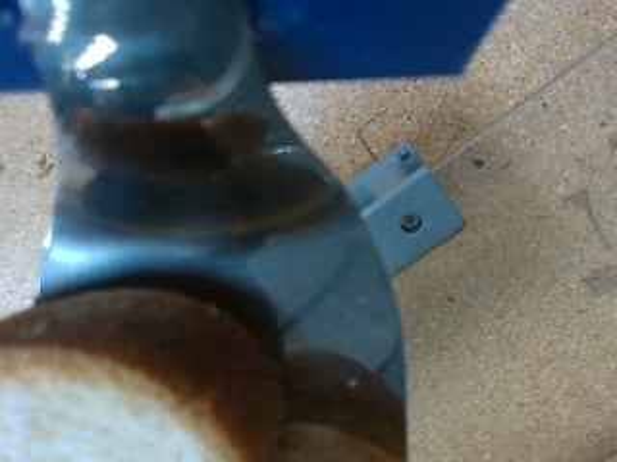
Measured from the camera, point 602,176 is 0.239 meters away.
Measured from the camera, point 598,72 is 0.229 meters away.
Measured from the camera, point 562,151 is 0.238 meters away.
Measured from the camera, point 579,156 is 0.238 meters away.
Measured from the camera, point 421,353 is 0.263 meters away.
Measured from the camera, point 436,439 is 0.274 meters away.
